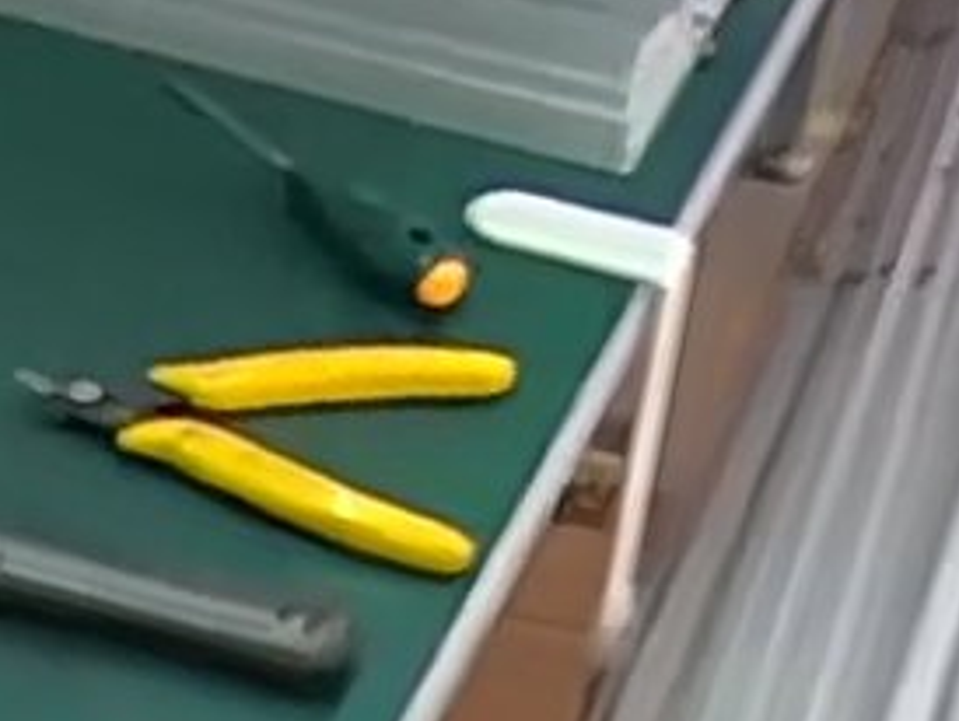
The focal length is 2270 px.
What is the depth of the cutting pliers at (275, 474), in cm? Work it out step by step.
Edge pixels: (24, 370), (464, 575)
True span across the line of sight ~ 12.3 cm
Span in the image = sqrt((464 - 24)**2 + (575 - 370)**2) = 485 px
Distance from the camera = focal length * true span / span in the image = 2270 * 12.3 / 485 = 57.6 cm
